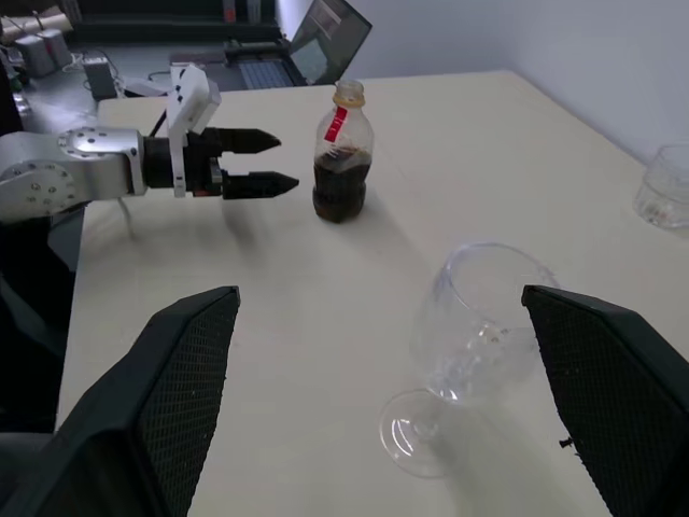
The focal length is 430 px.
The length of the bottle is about 0.15 metres.
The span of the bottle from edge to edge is 0.06 metres.
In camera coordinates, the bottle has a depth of 0.43 metres.
